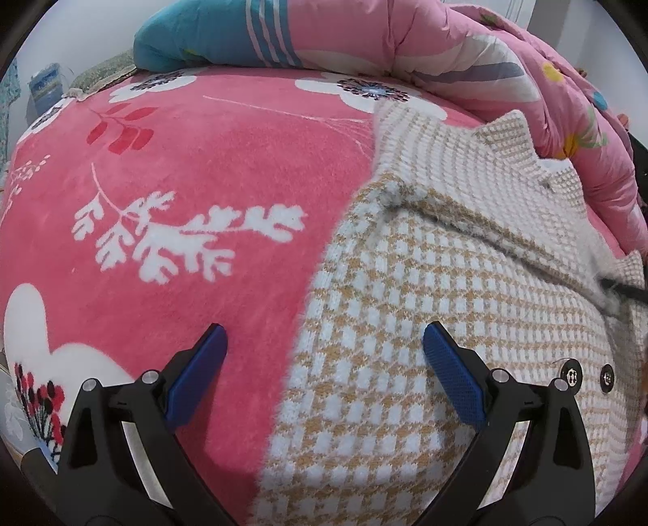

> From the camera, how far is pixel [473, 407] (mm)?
60 mm.
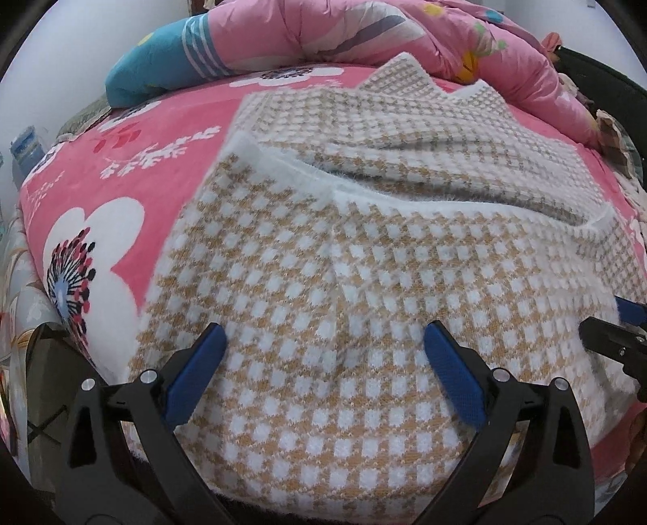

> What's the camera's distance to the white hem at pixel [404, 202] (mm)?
135 mm.
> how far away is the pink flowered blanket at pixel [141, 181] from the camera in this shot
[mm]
191 mm.
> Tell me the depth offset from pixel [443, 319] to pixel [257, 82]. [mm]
313 mm.
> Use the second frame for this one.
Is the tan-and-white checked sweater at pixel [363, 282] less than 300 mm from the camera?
Yep.
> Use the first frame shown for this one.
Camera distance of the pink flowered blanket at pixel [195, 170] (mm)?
159 mm.
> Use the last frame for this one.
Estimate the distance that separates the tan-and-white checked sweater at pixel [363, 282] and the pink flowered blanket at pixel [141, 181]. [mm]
236 mm.
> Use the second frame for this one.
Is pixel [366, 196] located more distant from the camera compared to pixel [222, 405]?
Yep.
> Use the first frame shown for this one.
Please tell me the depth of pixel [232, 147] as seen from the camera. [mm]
180 mm.
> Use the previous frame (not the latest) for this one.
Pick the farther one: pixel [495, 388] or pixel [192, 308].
Pixel [192, 308].
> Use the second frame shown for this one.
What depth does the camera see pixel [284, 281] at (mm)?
114 mm.
